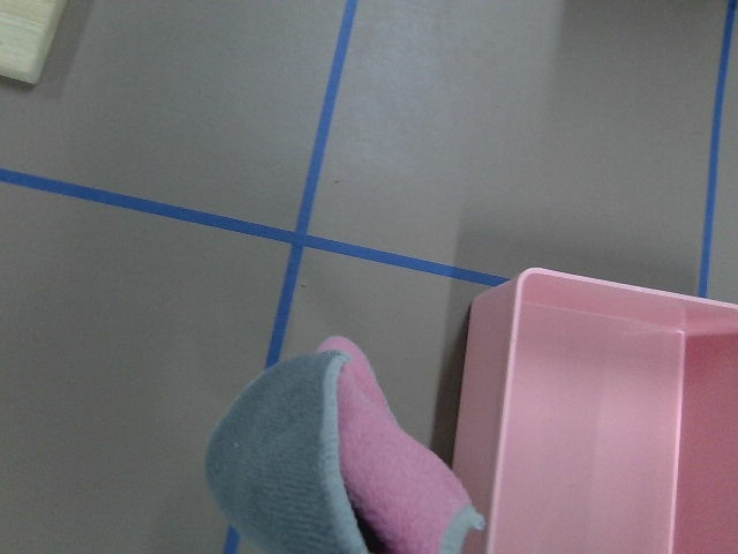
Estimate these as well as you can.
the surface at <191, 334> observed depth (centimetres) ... 42.3
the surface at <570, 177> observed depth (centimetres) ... 51.2
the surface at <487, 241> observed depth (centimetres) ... 48.6
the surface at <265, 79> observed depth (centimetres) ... 46.0
